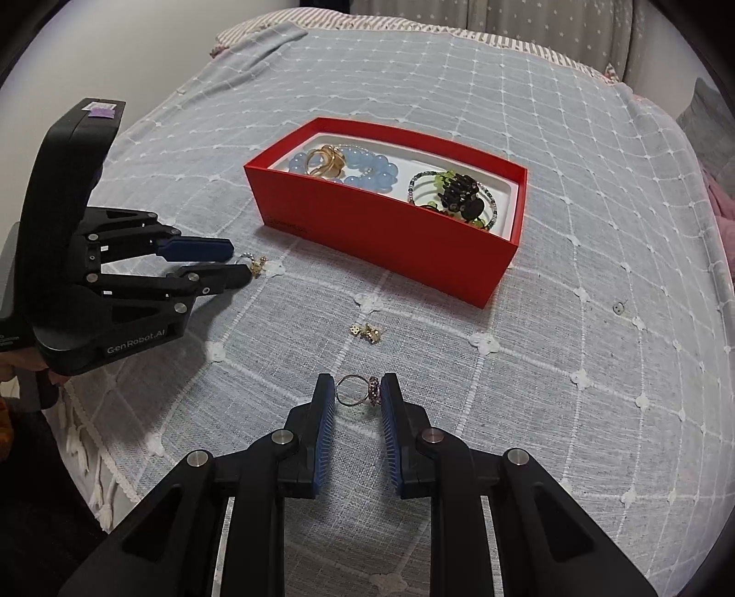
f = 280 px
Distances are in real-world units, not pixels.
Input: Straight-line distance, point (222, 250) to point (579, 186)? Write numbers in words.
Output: Four hundred twenty-nine millimetres
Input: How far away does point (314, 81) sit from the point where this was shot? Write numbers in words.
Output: Five hundred one millimetres
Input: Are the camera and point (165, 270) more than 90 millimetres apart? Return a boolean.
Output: True
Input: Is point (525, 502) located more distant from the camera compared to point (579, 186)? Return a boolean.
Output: False
